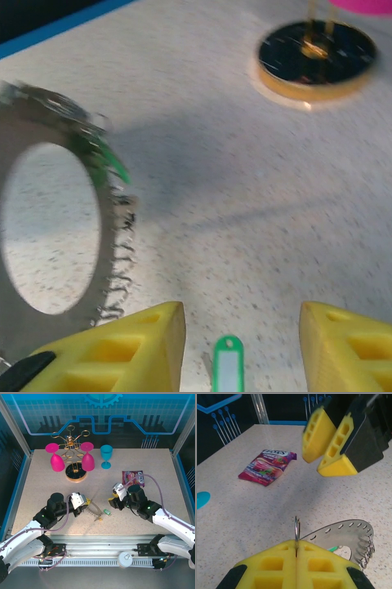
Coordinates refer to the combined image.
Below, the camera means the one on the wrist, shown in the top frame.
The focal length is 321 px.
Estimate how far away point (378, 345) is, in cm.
7.2
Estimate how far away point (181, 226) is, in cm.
31.0
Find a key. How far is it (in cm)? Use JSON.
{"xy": [228, 369], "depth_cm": 23.7}
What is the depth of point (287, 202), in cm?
31.5
